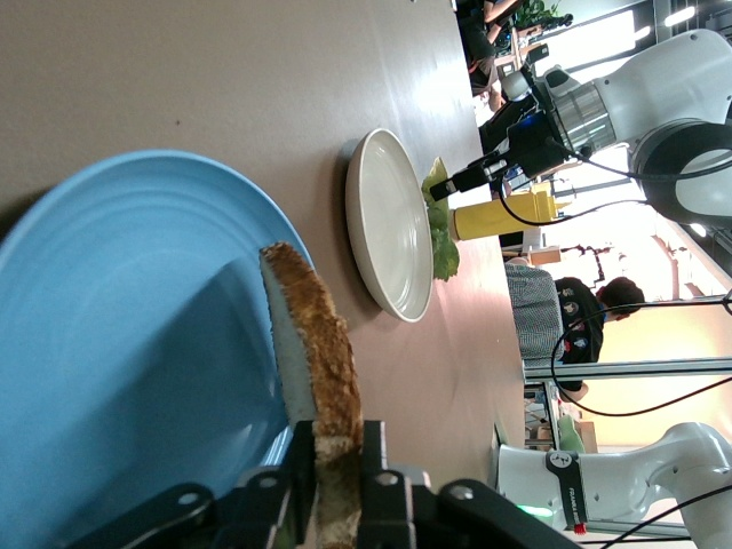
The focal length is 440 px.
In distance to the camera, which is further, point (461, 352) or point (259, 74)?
point (461, 352)

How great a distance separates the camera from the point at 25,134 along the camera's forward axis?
0.16 meters

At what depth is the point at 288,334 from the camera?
16.6 cm

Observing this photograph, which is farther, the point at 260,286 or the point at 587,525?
the point at 587,525

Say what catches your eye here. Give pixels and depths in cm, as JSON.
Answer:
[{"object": "blue plate", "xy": [116, 343], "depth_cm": 17.7}, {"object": "bread slice", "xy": [316, 332], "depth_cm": 14.8}]

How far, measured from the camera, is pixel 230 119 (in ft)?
0.89

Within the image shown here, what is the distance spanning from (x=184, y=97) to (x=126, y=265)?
106 mm

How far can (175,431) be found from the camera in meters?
0.19

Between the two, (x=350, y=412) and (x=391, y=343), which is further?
(x=391, y=343)

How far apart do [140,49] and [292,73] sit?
15.1cm

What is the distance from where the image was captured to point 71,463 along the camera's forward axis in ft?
0.50

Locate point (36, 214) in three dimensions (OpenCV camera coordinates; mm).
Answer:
(-107, -21, 140)

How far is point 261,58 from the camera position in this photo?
312mm

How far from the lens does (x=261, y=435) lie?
245 mm

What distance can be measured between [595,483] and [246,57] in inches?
32.87

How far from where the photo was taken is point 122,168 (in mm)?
176

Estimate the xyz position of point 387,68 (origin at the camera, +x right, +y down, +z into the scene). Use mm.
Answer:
(23, -277, 578)

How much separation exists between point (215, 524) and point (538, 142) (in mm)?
542
